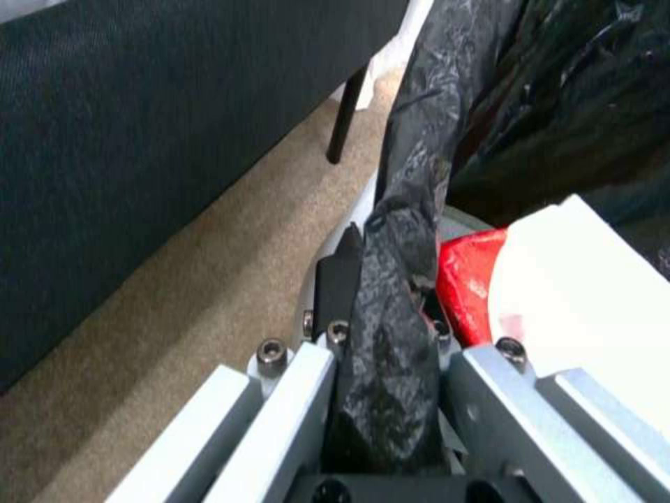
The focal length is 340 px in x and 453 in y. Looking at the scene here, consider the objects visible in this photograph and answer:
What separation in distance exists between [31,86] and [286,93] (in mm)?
183

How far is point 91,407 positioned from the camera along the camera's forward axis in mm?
361

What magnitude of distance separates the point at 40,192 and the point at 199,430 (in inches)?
5.74

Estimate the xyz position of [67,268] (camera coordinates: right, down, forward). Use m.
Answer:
(-0.150, 0.009, 0.192)

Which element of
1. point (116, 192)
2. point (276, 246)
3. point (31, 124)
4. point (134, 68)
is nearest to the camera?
point (31, 124)

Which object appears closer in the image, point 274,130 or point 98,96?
point 98,96

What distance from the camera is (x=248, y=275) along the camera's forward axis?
46.6 centimetres

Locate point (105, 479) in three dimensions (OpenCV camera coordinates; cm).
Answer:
(-23.0, 17.6, 34.0)

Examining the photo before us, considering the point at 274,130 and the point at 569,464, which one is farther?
the point at 274,130

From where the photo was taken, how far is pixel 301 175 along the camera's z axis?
555 mm

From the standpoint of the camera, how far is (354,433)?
83 millimetres

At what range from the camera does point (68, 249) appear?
0.19 meters

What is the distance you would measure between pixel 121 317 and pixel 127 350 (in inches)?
1.27

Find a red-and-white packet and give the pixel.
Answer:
(474, 281)

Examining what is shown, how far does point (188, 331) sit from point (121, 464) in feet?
0.40

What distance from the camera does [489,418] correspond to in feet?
0.25

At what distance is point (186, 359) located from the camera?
1.325 feet

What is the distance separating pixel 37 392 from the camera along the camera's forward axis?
35.3 centimetres
